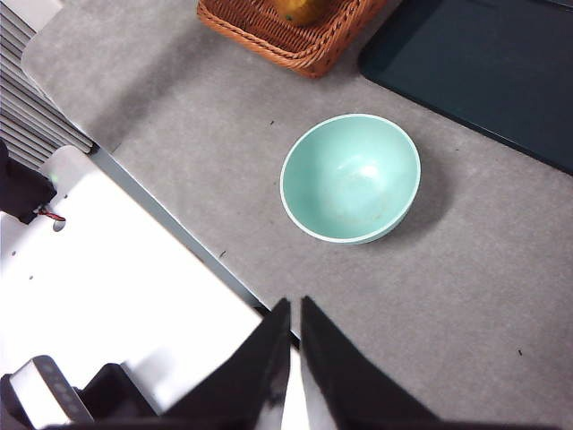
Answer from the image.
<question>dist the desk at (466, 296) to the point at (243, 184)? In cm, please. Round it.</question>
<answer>24 cm</answer>
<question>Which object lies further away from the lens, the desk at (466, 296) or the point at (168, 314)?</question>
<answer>the point at (168, 314)</answer>
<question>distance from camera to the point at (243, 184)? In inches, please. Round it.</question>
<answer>17 in</answer>
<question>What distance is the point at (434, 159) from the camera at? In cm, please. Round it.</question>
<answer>38 cm</answer>
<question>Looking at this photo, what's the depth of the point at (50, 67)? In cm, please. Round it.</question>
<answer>61 cm</answer>
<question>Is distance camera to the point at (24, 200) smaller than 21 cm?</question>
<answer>no</answer>
